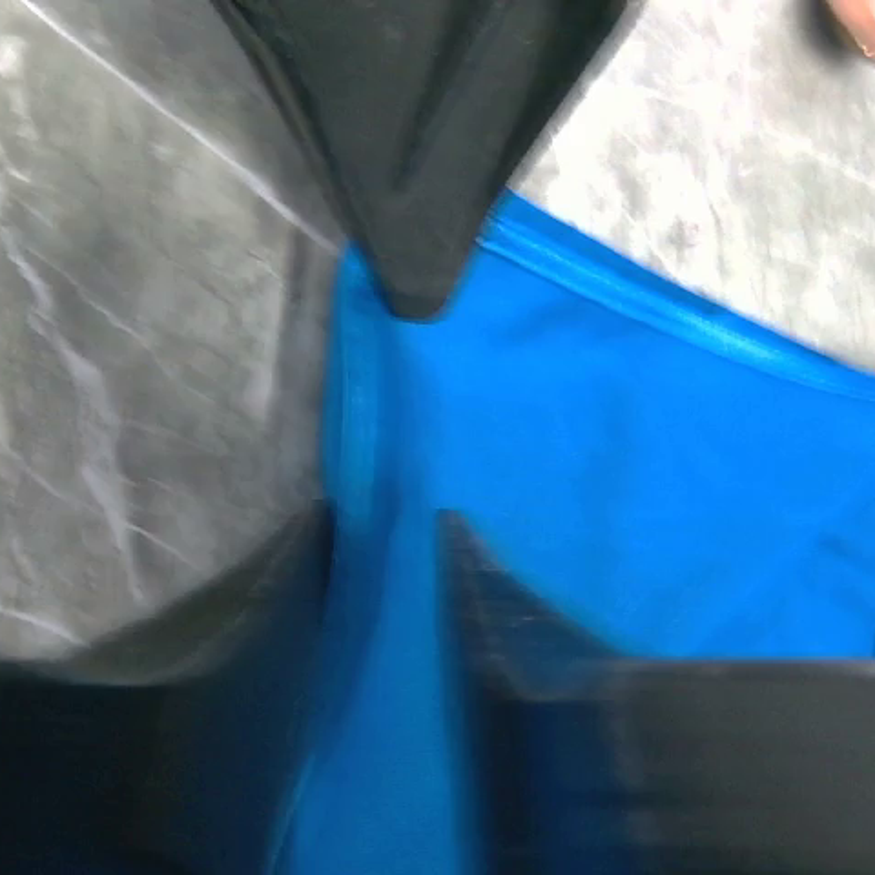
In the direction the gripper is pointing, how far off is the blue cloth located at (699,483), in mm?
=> 51
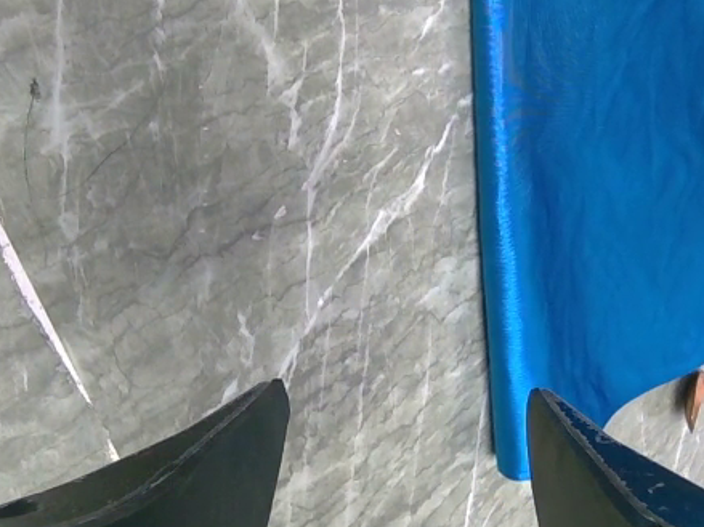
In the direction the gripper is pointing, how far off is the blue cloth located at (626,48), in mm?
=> 213
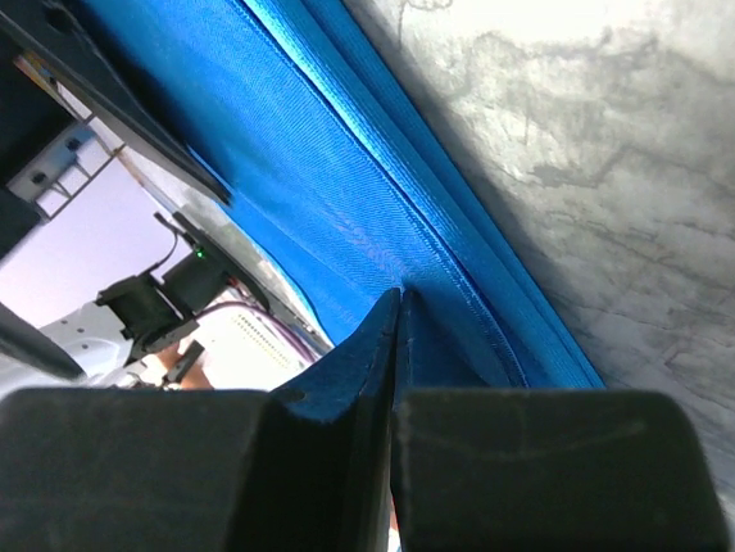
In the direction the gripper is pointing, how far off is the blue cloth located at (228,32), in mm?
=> 22
